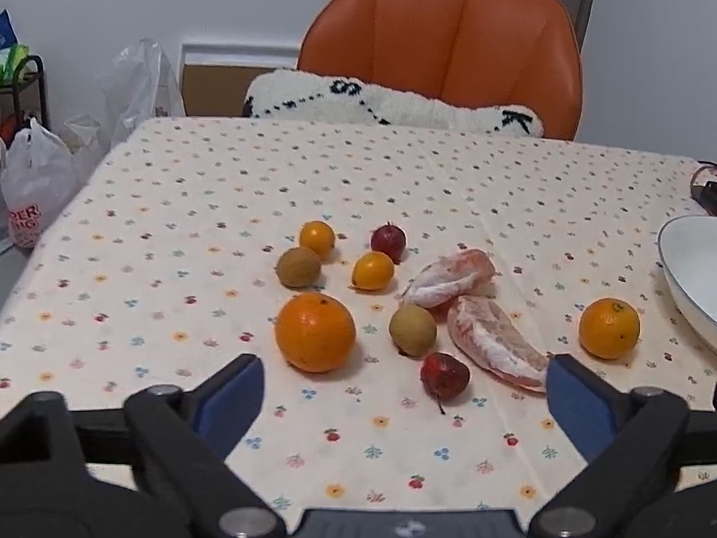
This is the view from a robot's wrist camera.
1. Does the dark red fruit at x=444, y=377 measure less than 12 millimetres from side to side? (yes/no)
No.
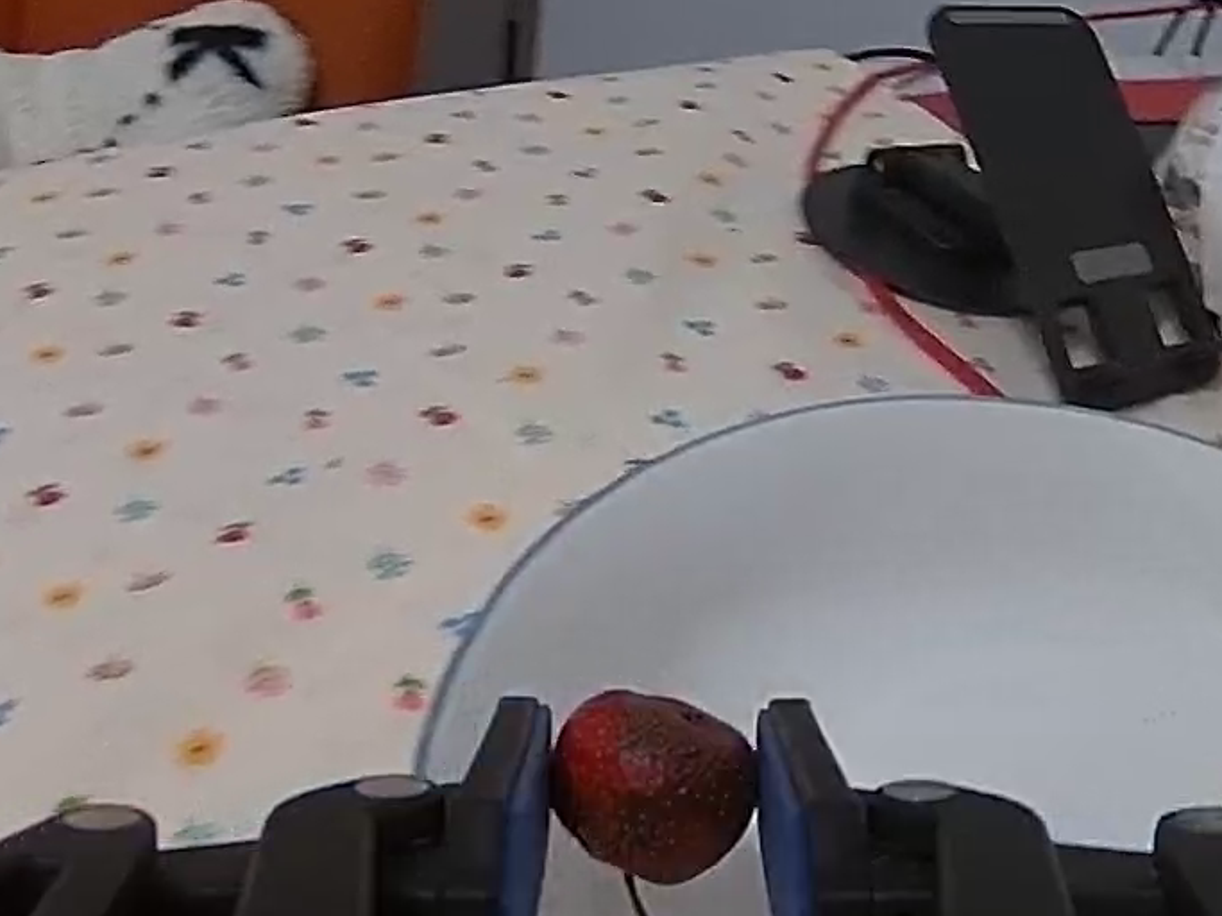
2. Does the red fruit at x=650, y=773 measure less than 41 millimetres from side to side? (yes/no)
Yes.
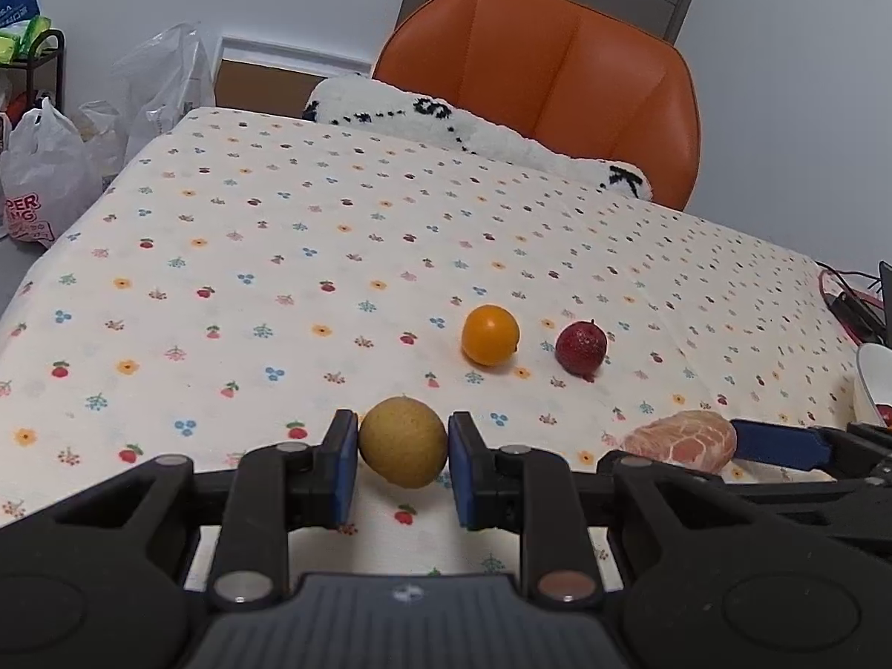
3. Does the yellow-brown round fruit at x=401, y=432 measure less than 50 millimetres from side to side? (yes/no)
Yes.
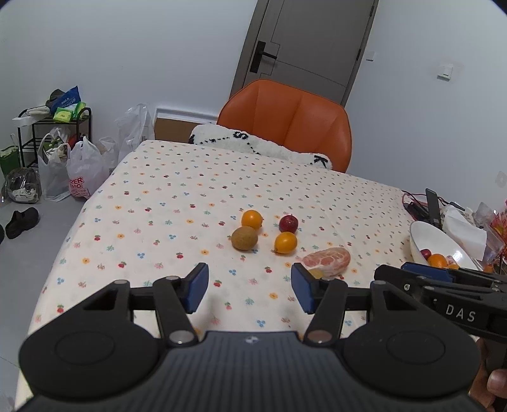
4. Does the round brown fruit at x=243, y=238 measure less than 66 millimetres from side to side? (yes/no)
Yes.
